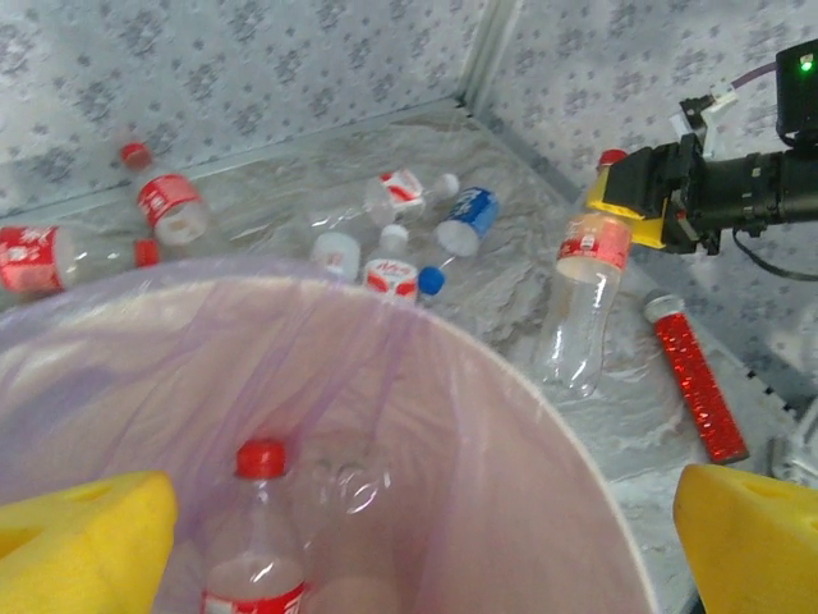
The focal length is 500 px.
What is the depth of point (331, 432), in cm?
29.5
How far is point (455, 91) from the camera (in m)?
0.915
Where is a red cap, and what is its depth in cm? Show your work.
Position in the image: (262, 457)
Opposite edges: (237, 459), (285, 459)
Size in pixels = 285 − 237 = 48 px
Actual size ≈ 2.9 cm
Depth = focal length × actual size ÷ size in pixels = 500 × 2.9 ÷ 48 = 30.2 cm
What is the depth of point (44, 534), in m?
0.067
